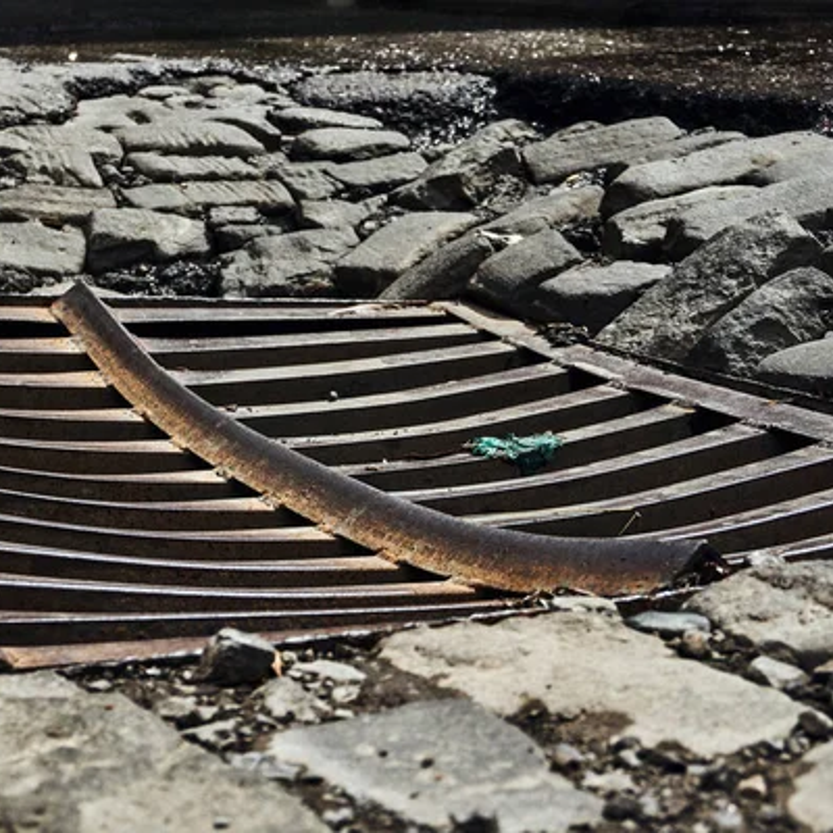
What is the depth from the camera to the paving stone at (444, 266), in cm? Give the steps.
Edges: (387, 301), (485, 234)
Physical size across the view ≈ 38.8 cm
Apparent size = √((485 - 387)² + (301 - 234)²) = 119 px
Focal length ≈ 1990 px
Depth = focal length × physical size / apparent size = 1990 × 38.8 / 119 = 648.8 cm
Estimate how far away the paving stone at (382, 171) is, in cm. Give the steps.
Edges: (330, 177), (426, 161)
Physical size across the view ≈ 37.8 cm
Apparent size = √((426 - 330)² + (177 - 161)²) = 97 px
Depth = focal length × physical size / apparent size = 1990 × 37.8 / 97 = 775.5 cm
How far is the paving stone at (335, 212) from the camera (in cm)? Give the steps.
Edges: (298, 213), (373, 213)
Physical size across the view ≈ 27.9 cm
Apparent size = 373 - 298 = 75 px
Depth = focal length × physical size / apparent size = 1990 × 27.9 / 75 = 740.3 cm
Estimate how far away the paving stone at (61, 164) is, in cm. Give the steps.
Edges: (8, 161), (98, 169)
Physical size across the view ≈ 34.2 cm
Apparent size = √((98 - 8)² + (169 - 161)²) = 90 px
Depth = focal length × physical size / apparent size = 1990 × 34.2 / 90 = 756.2 cm
